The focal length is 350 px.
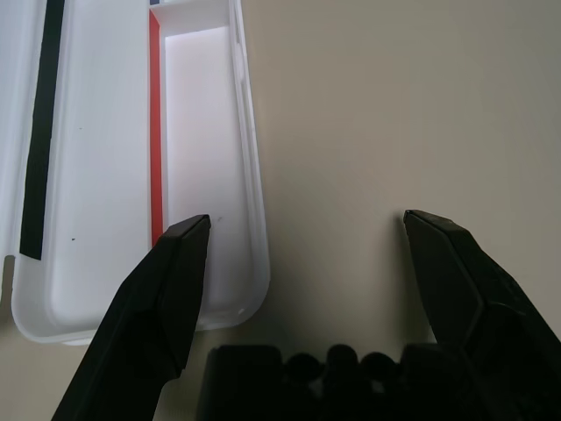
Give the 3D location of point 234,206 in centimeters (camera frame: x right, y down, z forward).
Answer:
(-1.8, -0.2, 13.5)

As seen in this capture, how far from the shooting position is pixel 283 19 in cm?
15.5

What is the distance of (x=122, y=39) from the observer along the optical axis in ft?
0.516

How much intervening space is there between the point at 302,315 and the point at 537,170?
10.6 cm

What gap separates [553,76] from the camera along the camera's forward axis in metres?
0.143

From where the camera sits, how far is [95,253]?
130 mm

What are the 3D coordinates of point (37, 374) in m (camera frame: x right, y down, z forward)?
(-0.085, 0.056, 0.117)

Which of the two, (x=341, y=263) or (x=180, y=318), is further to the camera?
(x=341, y=263)

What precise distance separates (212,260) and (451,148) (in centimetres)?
10.2

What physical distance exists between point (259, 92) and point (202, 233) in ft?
0.228

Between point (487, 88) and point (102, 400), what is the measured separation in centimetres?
16.6

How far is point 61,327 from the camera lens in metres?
0.123

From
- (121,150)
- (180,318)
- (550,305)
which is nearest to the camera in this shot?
(180,318)

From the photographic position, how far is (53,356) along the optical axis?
11.9cm

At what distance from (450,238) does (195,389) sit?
94mm

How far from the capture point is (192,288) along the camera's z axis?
0.322 ft

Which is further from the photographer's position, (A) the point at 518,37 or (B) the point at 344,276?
(A) the point at 518,37

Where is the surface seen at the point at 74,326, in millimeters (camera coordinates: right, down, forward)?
(-75, 41, 122)

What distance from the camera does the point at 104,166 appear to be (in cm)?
14.1

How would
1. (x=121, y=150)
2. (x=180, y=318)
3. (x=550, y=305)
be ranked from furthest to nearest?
1. (x=121, y=150)
2. (x=550, y=305)
3. (x=180, y=318)

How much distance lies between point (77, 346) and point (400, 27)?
0.596ft

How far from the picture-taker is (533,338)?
0.066m
